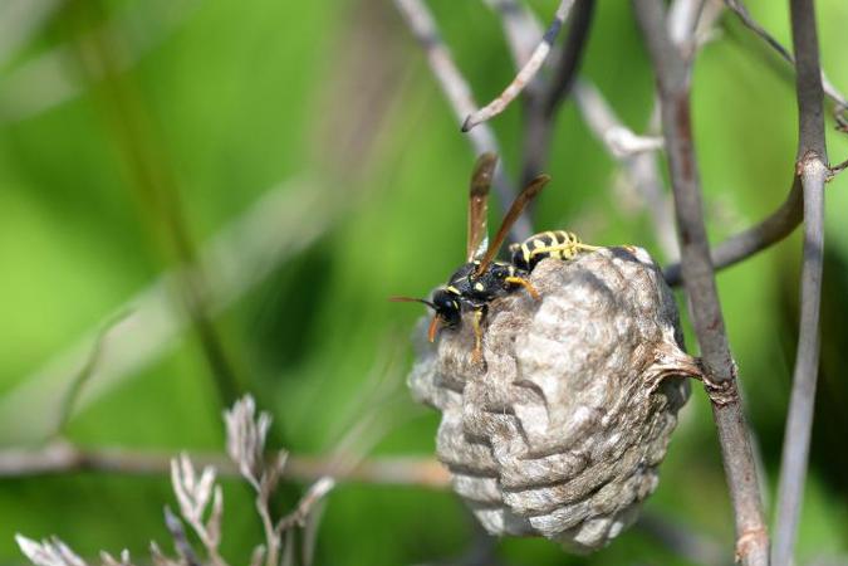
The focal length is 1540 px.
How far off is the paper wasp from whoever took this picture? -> 137 mm
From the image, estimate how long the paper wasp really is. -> 17 mm
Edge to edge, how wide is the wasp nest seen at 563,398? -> 26 mm
